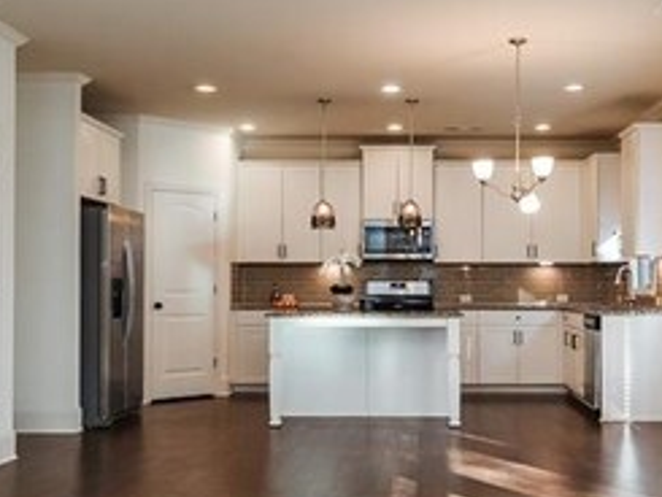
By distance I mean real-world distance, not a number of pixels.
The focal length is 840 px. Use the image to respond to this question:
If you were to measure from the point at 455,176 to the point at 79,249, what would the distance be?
4192 millimetres

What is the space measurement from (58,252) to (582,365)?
15.4 feet

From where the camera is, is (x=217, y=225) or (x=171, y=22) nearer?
(x=171, y=22)

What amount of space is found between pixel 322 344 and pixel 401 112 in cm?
239

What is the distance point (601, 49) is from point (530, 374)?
13.2ft

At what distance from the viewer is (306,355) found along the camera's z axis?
7145 mm

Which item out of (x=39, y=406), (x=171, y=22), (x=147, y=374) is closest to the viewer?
(x=171, y=22)

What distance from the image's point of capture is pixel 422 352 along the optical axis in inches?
279

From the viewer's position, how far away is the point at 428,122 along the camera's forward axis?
28.1ft

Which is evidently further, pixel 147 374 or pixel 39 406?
pixel 147 374

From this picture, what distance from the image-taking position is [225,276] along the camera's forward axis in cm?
901

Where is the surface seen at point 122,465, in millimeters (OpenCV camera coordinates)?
(-1284, 1371, 5363)

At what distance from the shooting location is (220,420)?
724 cm

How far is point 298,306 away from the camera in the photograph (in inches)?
364

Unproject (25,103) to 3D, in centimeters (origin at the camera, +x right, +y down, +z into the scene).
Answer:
(-236, -112, 692)

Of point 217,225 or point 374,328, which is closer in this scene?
point 374,328

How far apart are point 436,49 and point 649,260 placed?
3.25 metres

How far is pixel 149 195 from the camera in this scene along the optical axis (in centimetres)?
846

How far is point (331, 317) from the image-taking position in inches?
265

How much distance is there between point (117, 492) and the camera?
15.2ft

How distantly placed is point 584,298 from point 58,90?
5.79m

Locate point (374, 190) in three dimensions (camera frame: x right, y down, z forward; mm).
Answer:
(495, -615, 9172)

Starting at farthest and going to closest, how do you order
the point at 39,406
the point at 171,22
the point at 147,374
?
the point at 147,374, the point at 39,406, the point at 171,22
